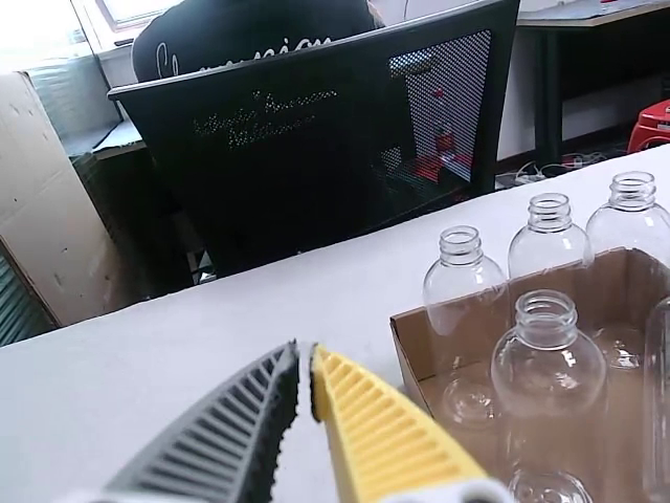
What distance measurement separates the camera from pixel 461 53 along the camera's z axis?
2.106 ft

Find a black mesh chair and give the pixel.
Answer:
(314, 137)

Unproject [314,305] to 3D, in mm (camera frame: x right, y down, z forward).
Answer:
(-21, 49, 435)

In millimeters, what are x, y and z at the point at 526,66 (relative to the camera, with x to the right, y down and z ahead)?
(934, -917, 2344)

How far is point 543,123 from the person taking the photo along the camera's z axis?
2424 millimetres

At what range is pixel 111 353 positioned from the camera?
0.449 metres

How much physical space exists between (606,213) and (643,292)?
0.225ft

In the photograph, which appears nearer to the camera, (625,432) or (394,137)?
(625,432)

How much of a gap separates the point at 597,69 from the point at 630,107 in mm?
330

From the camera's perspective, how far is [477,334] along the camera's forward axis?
25.5cm

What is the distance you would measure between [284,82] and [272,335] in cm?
34.5

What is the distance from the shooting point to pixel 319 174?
71.0 centimetres

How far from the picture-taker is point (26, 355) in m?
0.482

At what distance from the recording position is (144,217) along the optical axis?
2.174 metres

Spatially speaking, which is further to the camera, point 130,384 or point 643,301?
point 130,384

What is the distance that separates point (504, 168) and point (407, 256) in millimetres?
2350

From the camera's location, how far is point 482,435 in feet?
0.866

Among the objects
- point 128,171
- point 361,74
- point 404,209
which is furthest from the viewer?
point 128,171
